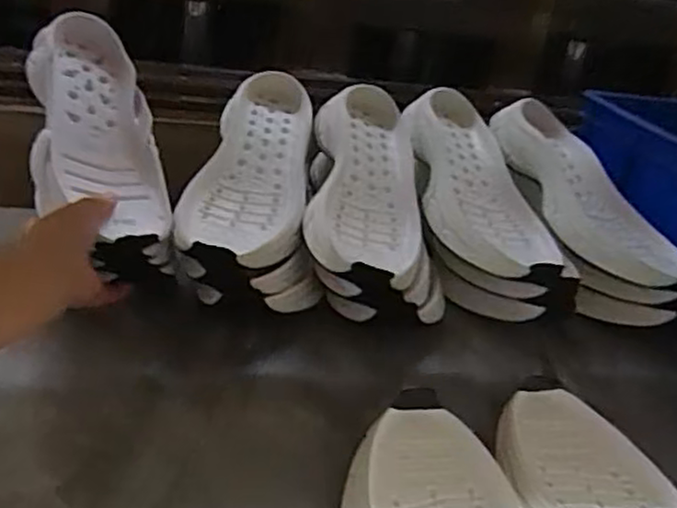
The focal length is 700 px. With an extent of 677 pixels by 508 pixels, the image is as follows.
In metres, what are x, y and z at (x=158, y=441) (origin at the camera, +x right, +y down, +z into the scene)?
(-0.125, 0.130, 0.483)

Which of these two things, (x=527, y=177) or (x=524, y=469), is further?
(x=527, y=177)

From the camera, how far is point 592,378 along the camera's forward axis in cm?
66.6

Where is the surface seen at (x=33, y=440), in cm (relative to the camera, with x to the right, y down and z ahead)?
(-20.6, 12.6, 46.8)

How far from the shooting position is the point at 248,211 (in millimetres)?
650

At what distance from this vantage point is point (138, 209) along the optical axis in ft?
1.958

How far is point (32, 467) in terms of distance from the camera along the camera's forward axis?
0.449 metres

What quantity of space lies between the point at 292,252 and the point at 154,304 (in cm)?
13.1

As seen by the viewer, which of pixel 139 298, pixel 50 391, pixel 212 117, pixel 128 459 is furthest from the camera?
pixel 212 117

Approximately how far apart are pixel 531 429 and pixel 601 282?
0.242 m

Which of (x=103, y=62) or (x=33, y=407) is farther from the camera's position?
(x=103, y=62)

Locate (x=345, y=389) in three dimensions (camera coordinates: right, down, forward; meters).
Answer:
(0.006, 0.110, 0.568)

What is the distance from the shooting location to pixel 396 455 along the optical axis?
462 millimetres

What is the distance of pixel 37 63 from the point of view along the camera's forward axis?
636mm

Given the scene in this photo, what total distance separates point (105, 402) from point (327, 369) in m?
0.179

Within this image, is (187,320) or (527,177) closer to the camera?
(187,320)

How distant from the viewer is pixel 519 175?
774mm

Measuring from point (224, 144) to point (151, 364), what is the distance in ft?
0.808

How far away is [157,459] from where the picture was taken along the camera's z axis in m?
0.467

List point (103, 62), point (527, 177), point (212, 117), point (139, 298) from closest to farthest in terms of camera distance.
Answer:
1. point (139, 298)
2. point (103, 62)
3. point (527, 177)
4. point (212, 117)

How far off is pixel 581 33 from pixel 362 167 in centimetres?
173.9

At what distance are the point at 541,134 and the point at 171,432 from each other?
0.541 m

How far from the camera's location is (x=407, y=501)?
0.438 m
